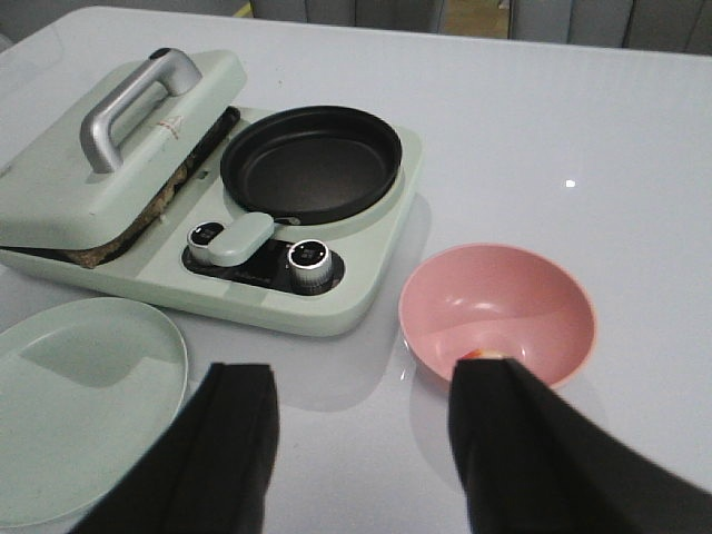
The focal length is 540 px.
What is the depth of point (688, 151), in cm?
58.1
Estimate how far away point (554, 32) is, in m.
0.97
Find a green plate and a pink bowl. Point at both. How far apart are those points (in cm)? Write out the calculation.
Green plate: pixel (95, 367), depth: about 43.5 cm
Pink bowl: pixel (501, 299), depth: about 43.0 cm
Difference in the image plane: about 32.5 cm
Depth difference = 43.5 - 43.0 = 0.5 cm
Distance = sqrt(difference in the image plane^2 + depth difference^2) = sqrt(32.5^2 + 0.5^2) = 32.5 cm
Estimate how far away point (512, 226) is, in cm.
52.0
